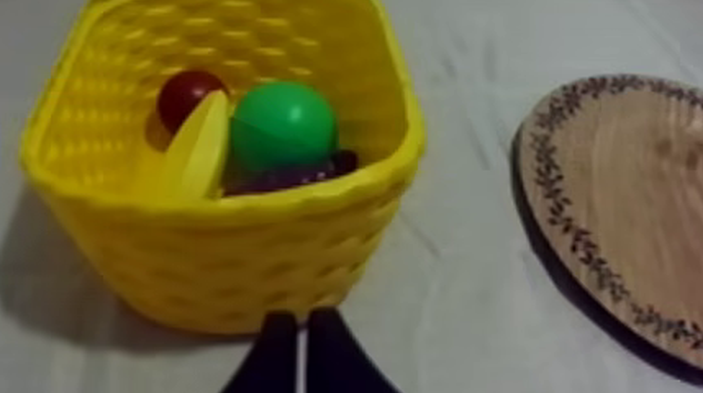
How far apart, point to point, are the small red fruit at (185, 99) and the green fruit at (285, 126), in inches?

2.9 inches

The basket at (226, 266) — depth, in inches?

10.5 inches

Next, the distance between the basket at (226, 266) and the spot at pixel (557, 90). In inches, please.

13.6 inches

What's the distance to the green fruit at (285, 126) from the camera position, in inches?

14.5 inches

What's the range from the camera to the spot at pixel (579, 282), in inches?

14.0 inches

